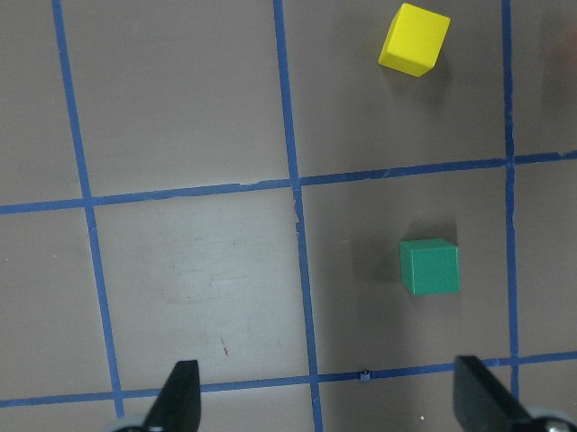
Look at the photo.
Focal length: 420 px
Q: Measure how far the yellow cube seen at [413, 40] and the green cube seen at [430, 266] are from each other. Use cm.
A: 22.7
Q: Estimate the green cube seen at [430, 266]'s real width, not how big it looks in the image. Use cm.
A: 6.1
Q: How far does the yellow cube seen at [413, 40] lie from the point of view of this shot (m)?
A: 0.405
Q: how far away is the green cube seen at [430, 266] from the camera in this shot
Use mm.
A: 433
